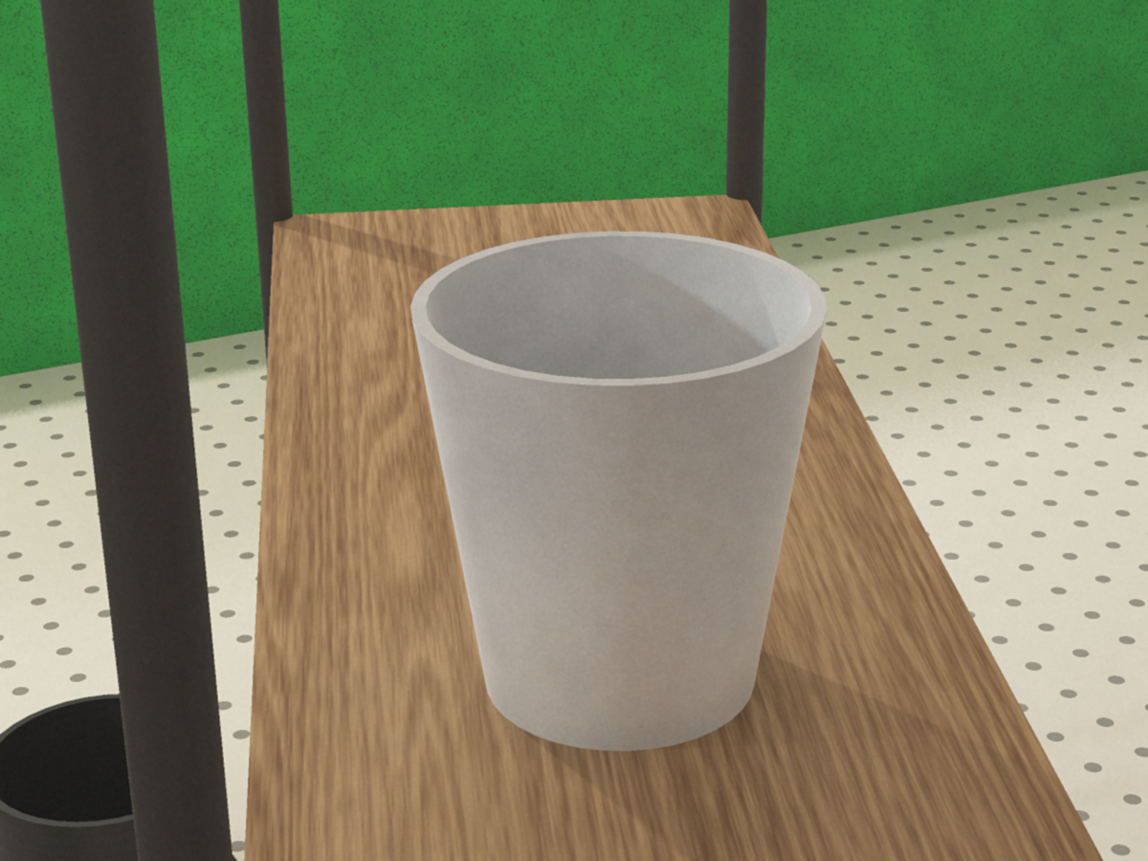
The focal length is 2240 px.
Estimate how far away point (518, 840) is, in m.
0.43
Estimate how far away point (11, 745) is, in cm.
83.5
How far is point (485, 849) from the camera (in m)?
0.42
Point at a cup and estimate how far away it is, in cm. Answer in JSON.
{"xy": [619, 476], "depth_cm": 41.8}
